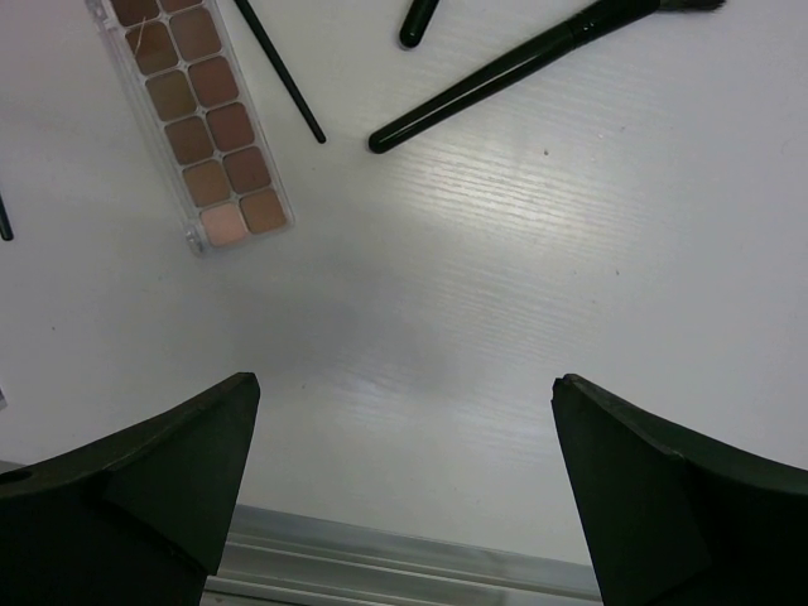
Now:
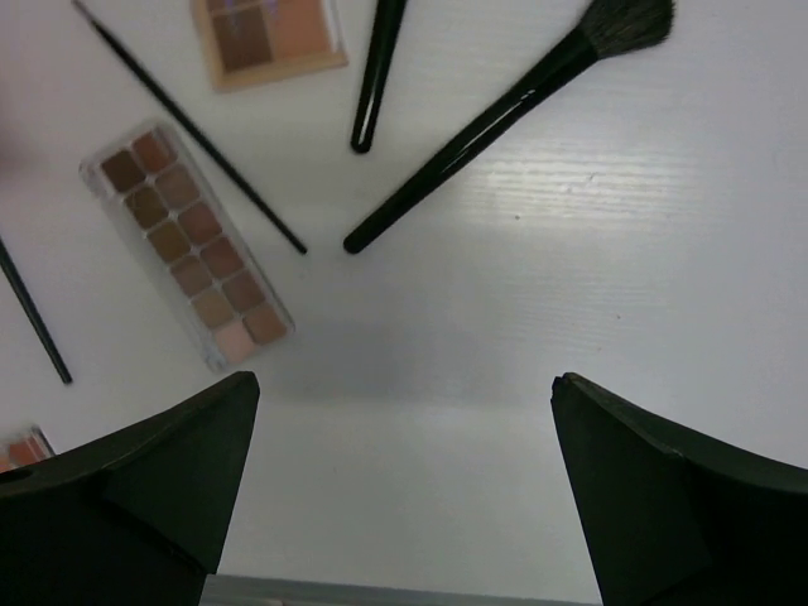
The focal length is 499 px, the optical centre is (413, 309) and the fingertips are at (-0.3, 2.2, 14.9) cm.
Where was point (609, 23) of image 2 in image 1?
out of view
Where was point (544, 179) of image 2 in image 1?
[577, 123]
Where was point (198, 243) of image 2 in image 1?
[207, 103]
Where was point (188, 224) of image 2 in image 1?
[199, 79]
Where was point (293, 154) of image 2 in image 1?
[333, 30]
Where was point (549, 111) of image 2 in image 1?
[596, 53]
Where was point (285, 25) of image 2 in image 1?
out of view
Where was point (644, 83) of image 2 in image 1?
[689, 49]
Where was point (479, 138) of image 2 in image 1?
[529, 61]
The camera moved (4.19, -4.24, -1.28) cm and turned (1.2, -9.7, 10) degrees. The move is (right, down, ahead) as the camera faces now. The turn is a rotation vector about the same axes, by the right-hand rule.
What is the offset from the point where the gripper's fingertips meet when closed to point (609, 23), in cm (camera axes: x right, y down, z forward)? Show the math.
Same point in image 1: out of view, so can't triangulate
Depth ≈ 22.6 cm
Right of the camera ≈ 9.0 cm
Down from the camera ≈ -13.2 cm
Offset = (right, down, depth) − fingertips = (9.0, -13.2, 22.6) − (-0.3, 2.2, 14.9) = (9.3, -15.4, 7.7) cm
Would closing now pinch that exact spot? no
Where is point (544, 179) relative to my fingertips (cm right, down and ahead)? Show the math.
Same point in image 1: (577, 123)
Lens distortion: small
With the camera's turn undone = (577, 123) rotated by (-1.2, 9.7, -10) degrees = (637, 88)
Parallax in x = 637 − 544 = 93 px
Pixels from centre = 637 − 413 = 224 px
Depth = (focal length × move right − pixels from centre × move ahead) ÷ parallax = (499 × 4.19 − 224 × (-1.28)) ÷ 93 = (2090.81 − (-286.72)) ÷ 93 = 2377.53 ÷ 93 = 25.6 cm
Right of the camera = (x − centre x) × depth ÷ focal length = (544 − 413) × 25.6 ÷ 499 = 6.7 cm
Down from the camera = (y − centre y) × depth ÷ focal length = (179 − 309) × 25.6 ÷ 499 = -6.7 cm
Offset = (right, down, depth) − fingertips = (6.7, -6.7, 25.6) − (-0.3, 2.2, 14.9) = (7.0, -8.9, 10.7) cm
Would closing now pinch that exact spot? no
